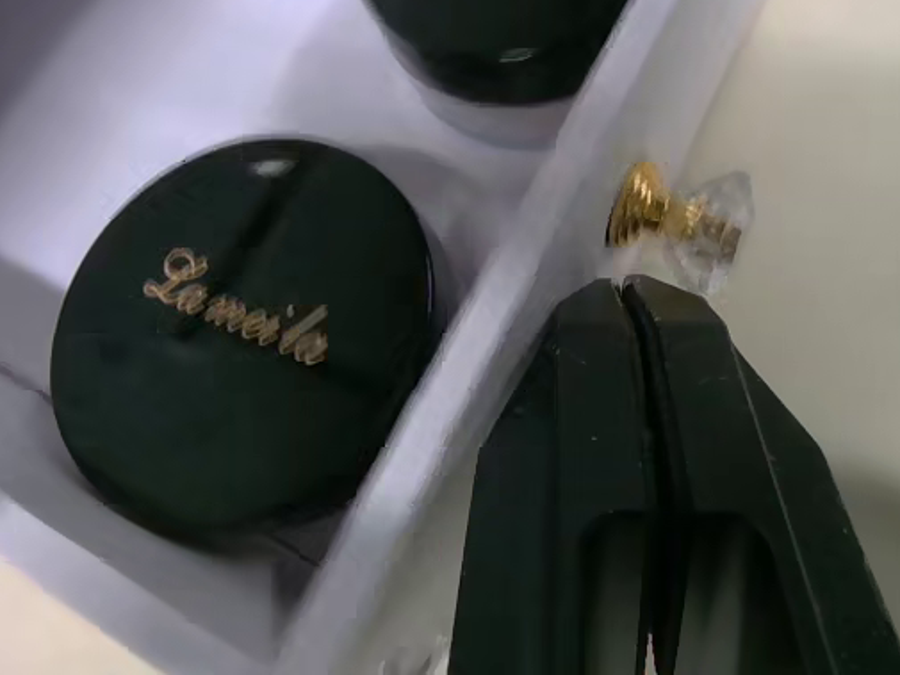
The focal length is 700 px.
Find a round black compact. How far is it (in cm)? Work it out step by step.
Location: (248, 326)
Endpoints: (141, 520), (341, 152)
Span in pixels = sqrt((341 - 141)**2 + (520 - 152)**2) = 419 px
Actual span ~ 5.2 cm
Depth = focal length * actual span / span in pixels = 700 * 5.2 / 419 = 8.7 cm
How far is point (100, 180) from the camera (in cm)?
13.8
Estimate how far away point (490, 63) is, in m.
0.100
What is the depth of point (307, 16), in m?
0.145
